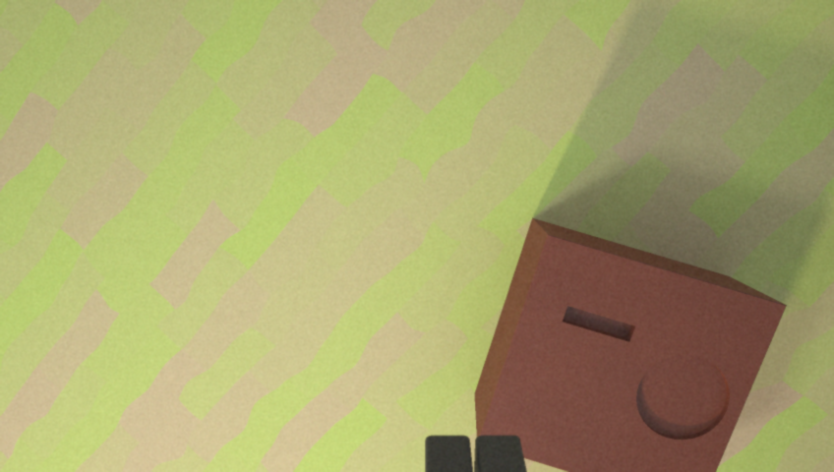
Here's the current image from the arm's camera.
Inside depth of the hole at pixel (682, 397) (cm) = 0.3
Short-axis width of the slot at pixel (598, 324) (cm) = 0.9
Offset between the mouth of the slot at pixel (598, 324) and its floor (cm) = 0.6
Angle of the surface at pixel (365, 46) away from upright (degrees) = 90
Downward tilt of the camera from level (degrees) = 80
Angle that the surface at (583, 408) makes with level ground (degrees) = 0
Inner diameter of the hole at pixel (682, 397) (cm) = 4.5
